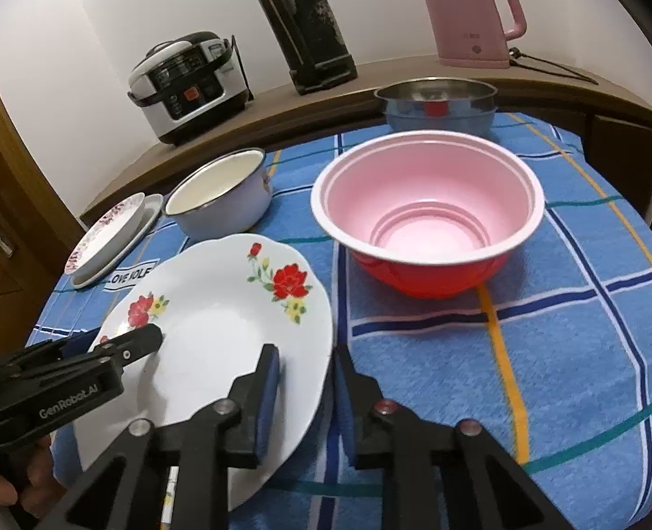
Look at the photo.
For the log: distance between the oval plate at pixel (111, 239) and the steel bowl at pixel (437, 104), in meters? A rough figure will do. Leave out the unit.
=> 0.38
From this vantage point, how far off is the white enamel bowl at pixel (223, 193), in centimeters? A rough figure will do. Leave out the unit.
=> 19
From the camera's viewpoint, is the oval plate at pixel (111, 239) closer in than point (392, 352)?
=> no
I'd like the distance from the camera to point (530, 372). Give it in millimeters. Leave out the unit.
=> 94
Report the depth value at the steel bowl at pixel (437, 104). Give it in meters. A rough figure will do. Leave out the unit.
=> 0.19
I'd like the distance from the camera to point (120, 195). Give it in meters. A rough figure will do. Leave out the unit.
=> 0.44
